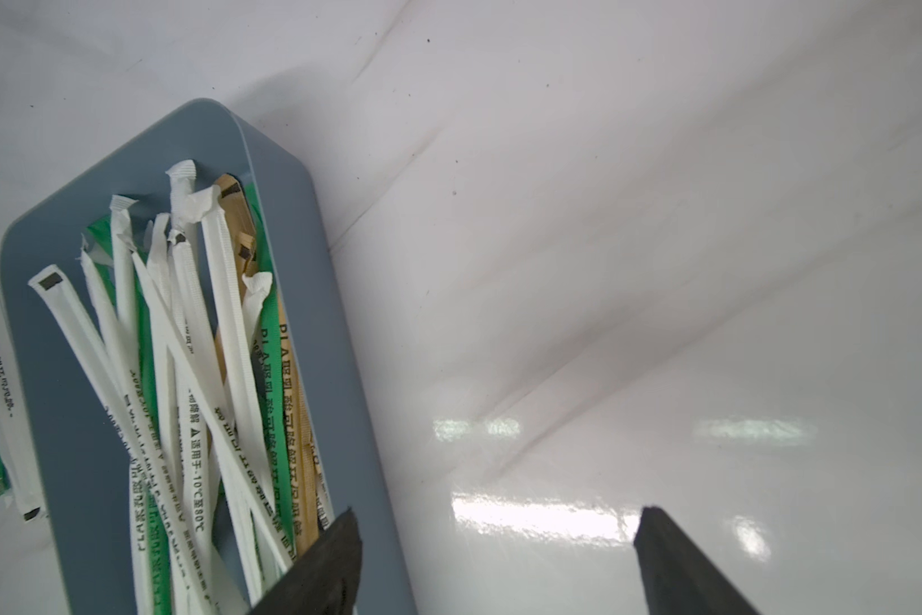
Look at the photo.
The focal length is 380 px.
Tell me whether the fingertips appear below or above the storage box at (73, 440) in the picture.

The fingertips appear below the storage box at (73, 440) in the picture.

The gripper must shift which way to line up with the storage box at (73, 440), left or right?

For the storage box at (73, 440), it's left.

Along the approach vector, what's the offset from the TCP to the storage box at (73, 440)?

The storage box at (73, 440) is 9.5 centimeters ahead.

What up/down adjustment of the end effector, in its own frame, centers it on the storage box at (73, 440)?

Move 5.4 centimeters down.

